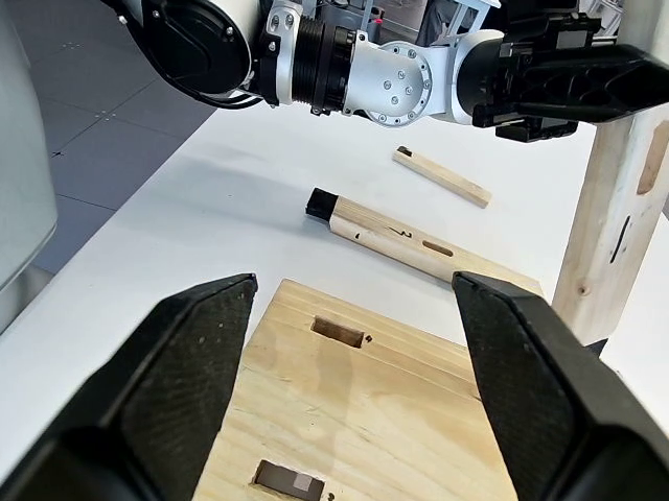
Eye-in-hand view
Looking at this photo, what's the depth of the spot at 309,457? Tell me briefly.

It's roughly 17.2 centimetres from the lens.

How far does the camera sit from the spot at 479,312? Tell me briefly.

It's 8.6 centimetres away.

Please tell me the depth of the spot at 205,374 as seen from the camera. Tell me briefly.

Its depth is about 7.2 centimetres.

